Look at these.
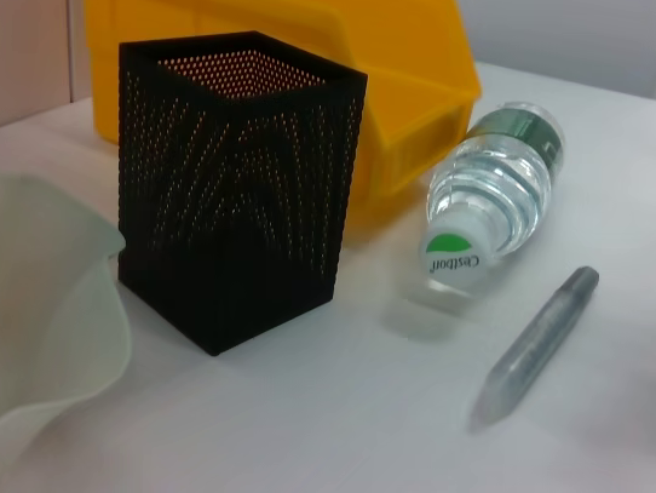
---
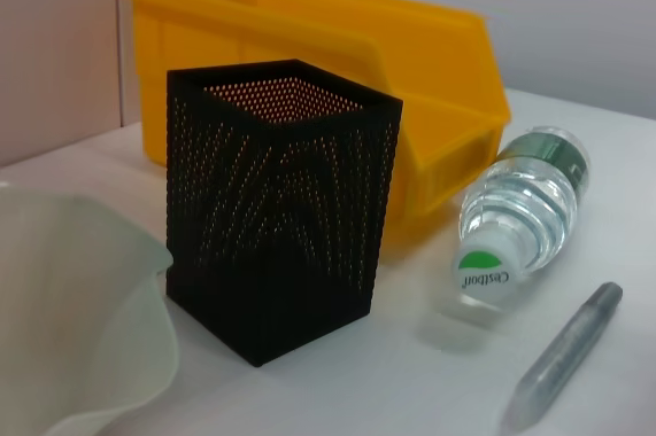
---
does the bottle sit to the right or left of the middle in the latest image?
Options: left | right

right

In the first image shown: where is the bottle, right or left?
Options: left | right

right

